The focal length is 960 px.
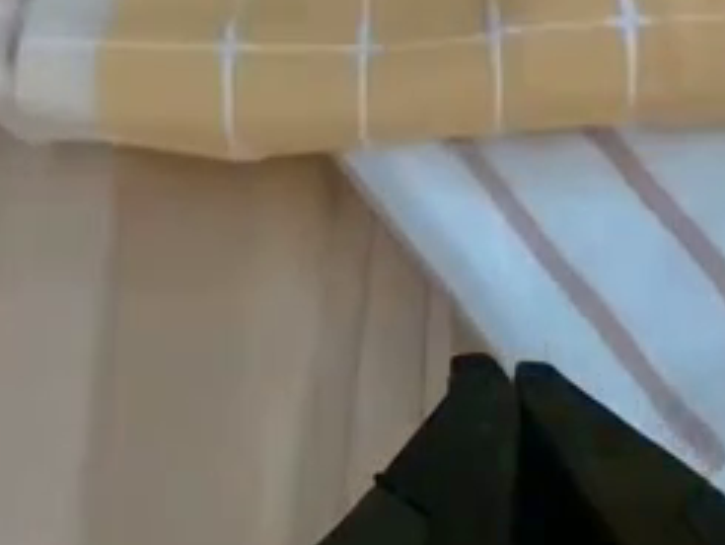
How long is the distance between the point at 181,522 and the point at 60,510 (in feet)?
0.103

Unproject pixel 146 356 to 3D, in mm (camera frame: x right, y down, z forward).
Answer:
(-55, 22, 257)

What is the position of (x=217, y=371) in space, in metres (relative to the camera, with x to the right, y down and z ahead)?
(-0.037, 0.025, 0.253)

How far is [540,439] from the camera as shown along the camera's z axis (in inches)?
3.37

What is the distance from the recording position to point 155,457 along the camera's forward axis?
25.0 cm

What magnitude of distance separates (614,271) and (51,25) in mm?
156

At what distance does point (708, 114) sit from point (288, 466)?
135mm

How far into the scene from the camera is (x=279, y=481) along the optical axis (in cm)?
24.5

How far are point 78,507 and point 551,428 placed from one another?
0.192m

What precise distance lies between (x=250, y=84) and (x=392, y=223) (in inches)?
1.95

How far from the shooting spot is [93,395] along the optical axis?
256mm

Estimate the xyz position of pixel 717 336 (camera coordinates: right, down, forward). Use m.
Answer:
(0.084, 0.015, 0.223)

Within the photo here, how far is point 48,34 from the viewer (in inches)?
9.95

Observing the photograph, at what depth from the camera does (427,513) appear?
70 mm

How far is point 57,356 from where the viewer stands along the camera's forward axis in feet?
0.852

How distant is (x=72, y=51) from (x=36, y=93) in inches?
0.54

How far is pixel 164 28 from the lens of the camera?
25.1cm

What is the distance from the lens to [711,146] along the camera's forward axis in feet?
0.765
